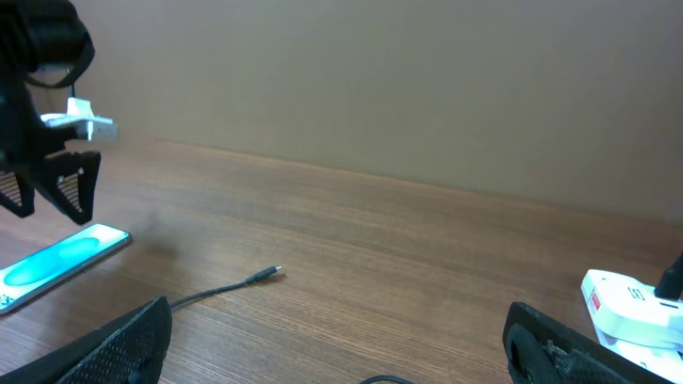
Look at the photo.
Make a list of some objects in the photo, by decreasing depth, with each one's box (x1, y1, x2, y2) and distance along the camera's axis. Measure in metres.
smartphone with blue screen: [0, 224, 131, 315]; 0.365 m
white power strip: [582, 270, 683, 384]; 0.272 m

